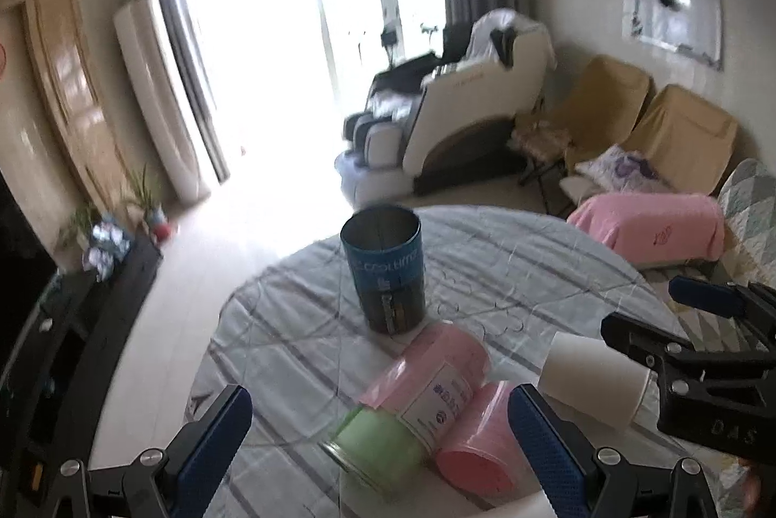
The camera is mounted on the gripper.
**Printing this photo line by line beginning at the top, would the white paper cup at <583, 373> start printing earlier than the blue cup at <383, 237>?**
no

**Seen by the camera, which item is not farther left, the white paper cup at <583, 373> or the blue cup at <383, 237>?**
the white paper cup

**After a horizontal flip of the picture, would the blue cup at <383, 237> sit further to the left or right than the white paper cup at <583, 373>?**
right

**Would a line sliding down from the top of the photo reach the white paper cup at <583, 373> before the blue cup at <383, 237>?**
no

